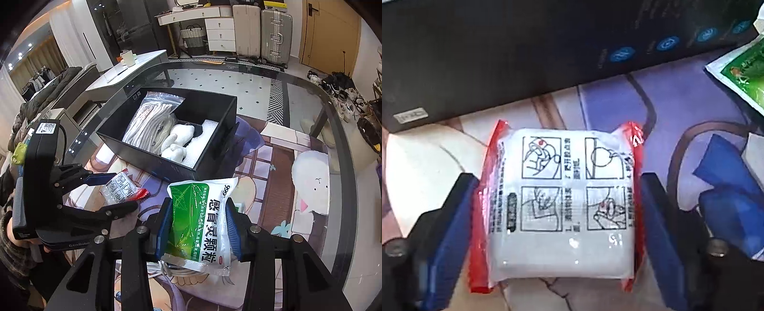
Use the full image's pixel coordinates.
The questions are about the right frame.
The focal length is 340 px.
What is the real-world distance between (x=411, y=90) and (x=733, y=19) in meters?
0.136

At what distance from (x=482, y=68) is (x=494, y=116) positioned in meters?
0.033

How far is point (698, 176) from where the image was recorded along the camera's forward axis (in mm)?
140

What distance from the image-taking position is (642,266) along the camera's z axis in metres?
0.128

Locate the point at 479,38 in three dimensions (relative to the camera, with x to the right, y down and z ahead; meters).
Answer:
(-0.028, -0.034, 0.094)

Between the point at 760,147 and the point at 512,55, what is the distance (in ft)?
0.394

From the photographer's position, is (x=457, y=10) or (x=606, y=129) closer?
(x=457, y=10)

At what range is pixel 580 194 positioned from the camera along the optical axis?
10.9 cm

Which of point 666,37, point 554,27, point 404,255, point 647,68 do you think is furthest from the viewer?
point 647,68

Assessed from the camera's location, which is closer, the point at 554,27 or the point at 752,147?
the point at 554,27

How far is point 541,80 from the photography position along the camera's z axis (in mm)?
132

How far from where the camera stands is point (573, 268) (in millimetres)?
104

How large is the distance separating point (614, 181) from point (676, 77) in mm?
69

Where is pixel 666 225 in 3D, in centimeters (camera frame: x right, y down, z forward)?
(2.6, 2.1, 9.4)

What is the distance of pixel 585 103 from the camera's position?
5.70 inches

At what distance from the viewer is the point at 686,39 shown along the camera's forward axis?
0.135m

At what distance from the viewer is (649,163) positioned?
0.459ft

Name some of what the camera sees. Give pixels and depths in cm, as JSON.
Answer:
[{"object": "red-edged white packet", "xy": [562, 208], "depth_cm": 10.7}, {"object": "black box", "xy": [506, 24], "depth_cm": 9.2}]
